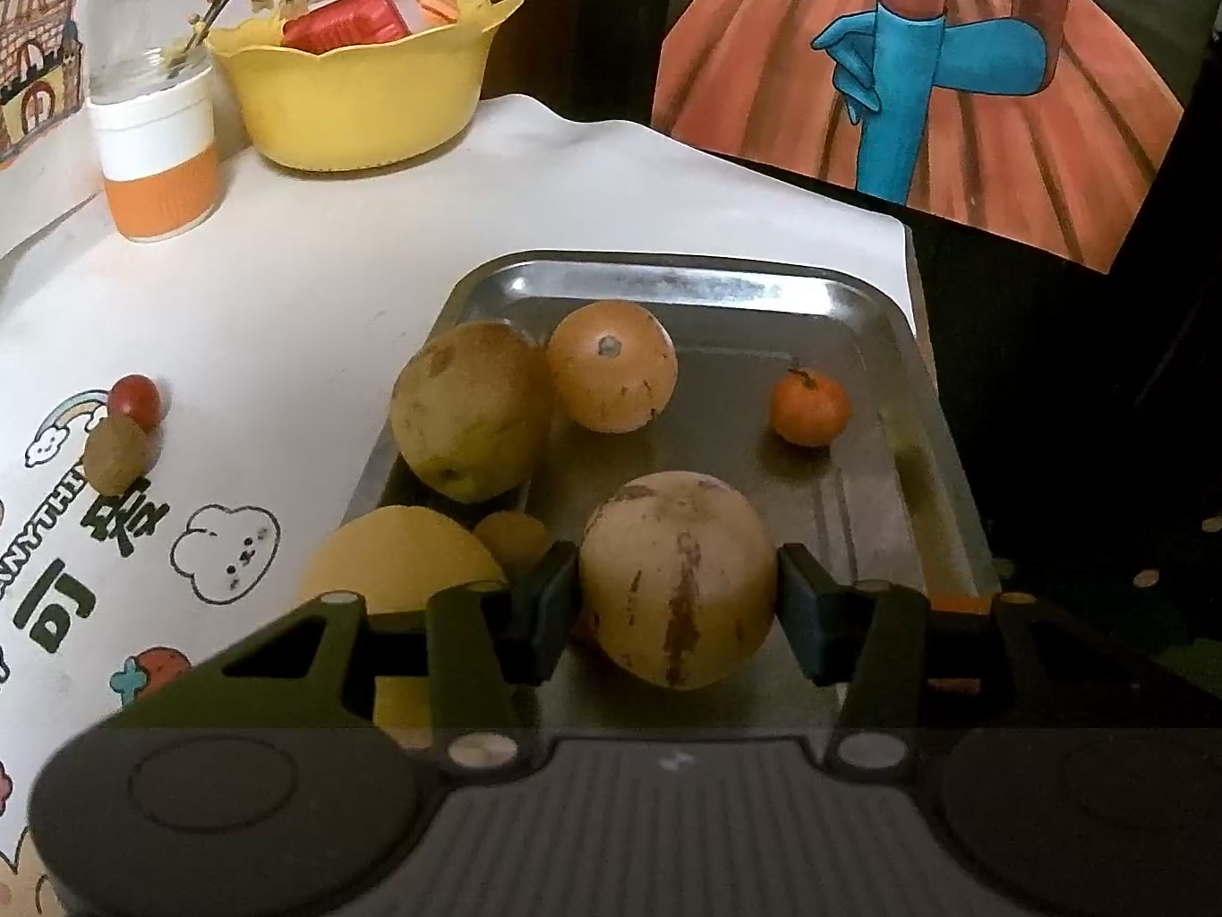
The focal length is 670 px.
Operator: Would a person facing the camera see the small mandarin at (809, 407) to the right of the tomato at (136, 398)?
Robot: no
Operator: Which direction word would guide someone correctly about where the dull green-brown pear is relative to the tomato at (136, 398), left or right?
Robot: right
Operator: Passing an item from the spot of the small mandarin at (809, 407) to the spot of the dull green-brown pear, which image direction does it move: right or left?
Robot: left
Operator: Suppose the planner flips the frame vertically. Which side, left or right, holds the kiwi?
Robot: left
